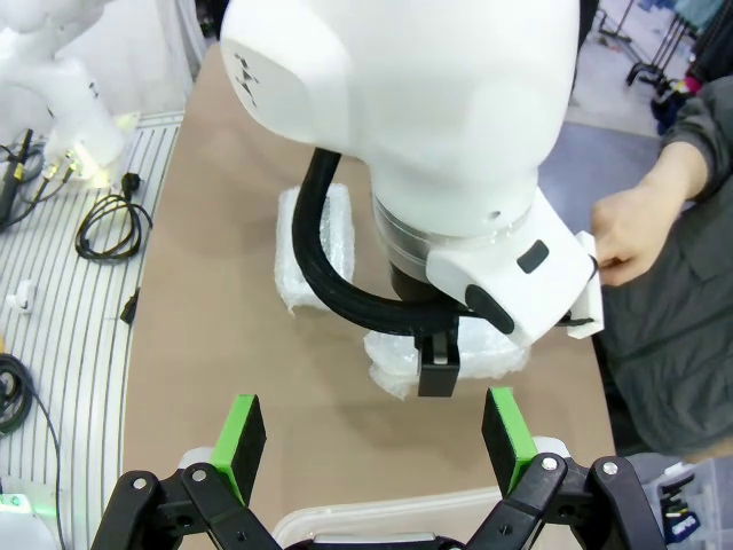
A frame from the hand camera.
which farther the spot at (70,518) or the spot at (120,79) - the spot at (120,79)
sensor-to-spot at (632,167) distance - 81in
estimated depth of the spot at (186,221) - 22in
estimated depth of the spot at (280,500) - 16in
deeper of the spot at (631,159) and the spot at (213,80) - the spot at (631,159)
